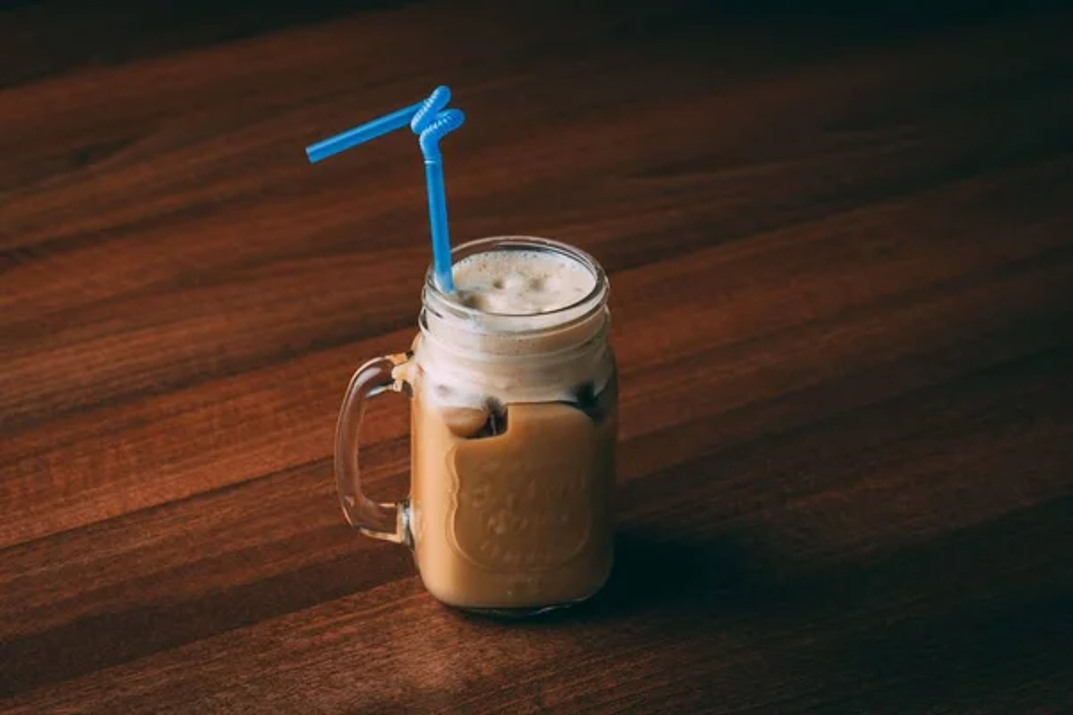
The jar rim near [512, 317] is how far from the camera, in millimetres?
974 millimetres
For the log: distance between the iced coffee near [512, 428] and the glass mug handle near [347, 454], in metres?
0.084 metres
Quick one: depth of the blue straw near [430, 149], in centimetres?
96.2 centimetres
